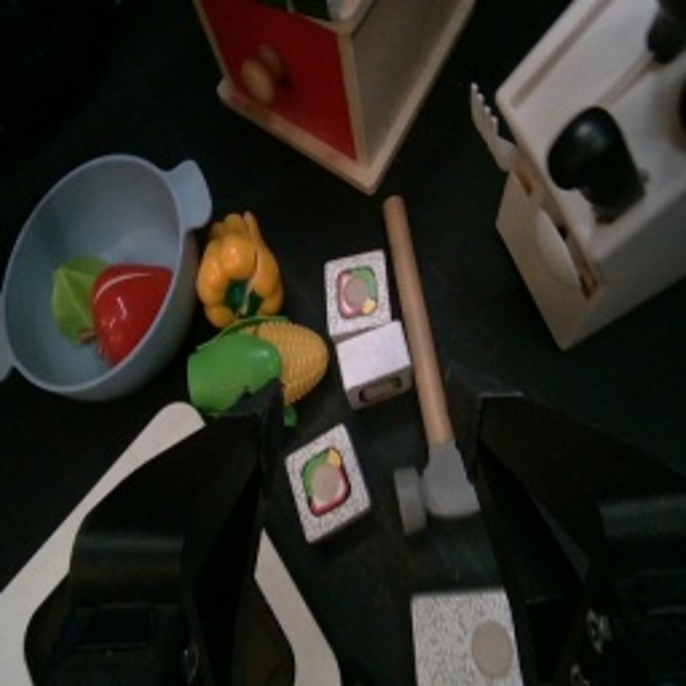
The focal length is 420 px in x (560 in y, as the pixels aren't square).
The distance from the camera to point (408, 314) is 0.255 m.
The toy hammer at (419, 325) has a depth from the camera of 0.250 m.
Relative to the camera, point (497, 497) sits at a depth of 0.116 m.
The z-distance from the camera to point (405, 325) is 0.257 m.
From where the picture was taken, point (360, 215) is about 0.295 m away.
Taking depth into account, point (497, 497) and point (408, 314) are 0.146 m apart.
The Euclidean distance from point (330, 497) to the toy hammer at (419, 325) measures 0.090 m.
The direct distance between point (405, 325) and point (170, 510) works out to 0.197 m.
